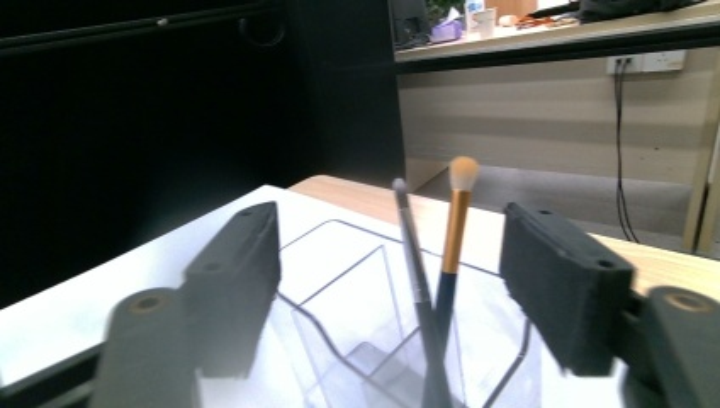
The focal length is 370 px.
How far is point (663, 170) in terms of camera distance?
1.113m

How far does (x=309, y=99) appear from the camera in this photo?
1467mm

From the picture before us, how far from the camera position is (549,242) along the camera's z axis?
0.078 metres

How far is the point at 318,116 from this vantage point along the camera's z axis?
1.428 metres

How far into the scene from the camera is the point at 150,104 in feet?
3.604

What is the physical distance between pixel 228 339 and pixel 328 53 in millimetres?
1383

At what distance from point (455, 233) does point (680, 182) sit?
1.321 metres

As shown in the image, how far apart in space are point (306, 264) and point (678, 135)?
4.222ft

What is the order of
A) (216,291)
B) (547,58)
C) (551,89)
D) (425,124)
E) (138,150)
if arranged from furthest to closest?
(425,124) → (551,89) → (138,150) → (547,58) → (216,291)

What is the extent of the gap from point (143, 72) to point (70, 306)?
2.990 feet

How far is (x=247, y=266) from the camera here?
0.247 feet

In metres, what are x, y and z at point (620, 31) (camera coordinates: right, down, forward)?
(0.559, -0.367, 0.783)

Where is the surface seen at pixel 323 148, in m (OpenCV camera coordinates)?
(-0.142, -0.214, 1.457)

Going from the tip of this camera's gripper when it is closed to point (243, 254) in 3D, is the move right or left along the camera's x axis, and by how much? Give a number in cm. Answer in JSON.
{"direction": "left", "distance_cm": 3.3}

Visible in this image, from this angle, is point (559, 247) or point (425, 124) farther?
point (425, 124)

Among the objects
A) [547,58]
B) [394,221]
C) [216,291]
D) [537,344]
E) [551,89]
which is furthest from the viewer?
[551,89]

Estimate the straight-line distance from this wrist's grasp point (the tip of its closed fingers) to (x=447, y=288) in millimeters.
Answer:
58

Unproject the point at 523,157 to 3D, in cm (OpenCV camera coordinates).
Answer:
(62.3, -17.4, 139.5)

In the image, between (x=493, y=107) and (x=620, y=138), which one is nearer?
(x=620, y=138)

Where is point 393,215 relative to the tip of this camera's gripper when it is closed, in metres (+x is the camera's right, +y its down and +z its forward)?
(0.033, 0.008, 0.348)

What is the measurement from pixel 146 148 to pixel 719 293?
1239 millimetres

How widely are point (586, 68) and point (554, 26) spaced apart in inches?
6.89

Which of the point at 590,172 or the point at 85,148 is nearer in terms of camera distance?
the point at 85,148

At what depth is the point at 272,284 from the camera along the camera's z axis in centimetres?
9.2

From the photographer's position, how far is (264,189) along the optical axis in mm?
596

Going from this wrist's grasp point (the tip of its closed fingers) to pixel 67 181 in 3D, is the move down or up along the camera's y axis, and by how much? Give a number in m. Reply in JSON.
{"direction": "up", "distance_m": 0.065}

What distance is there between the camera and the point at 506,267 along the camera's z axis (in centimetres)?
9.5
